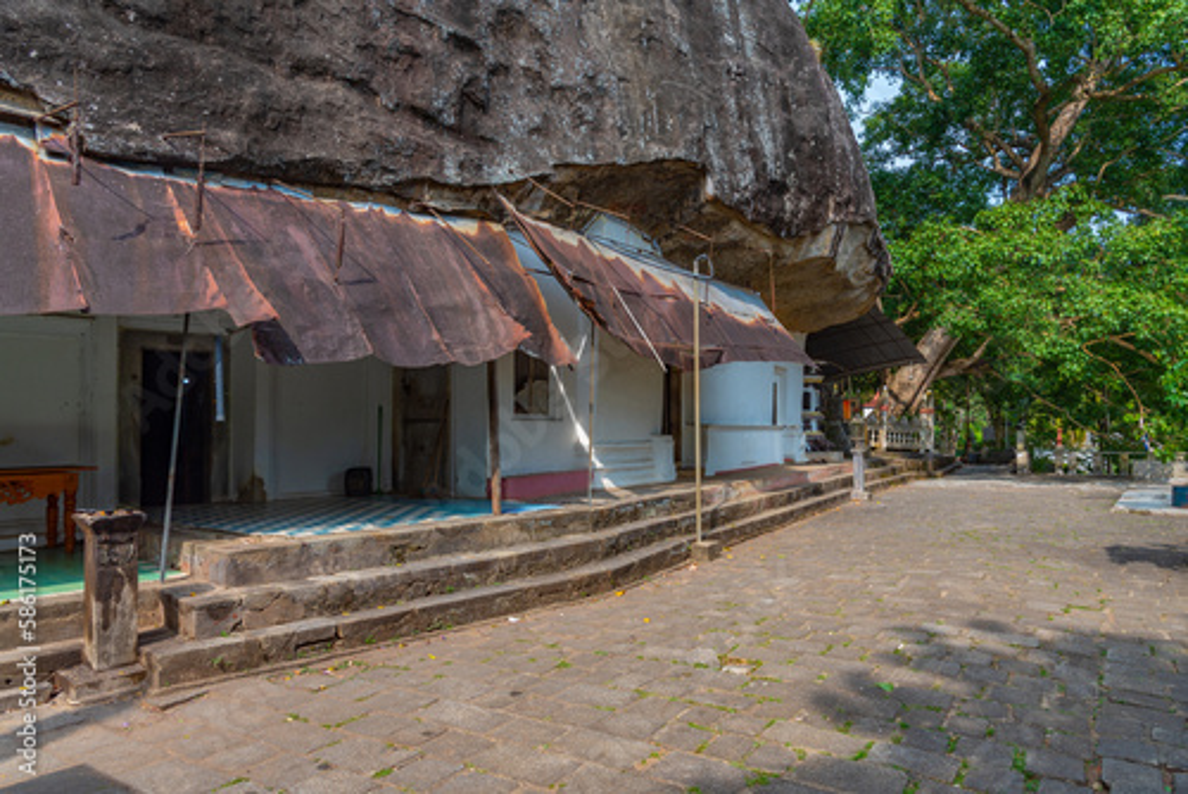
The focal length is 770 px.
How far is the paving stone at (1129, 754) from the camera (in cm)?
361.3
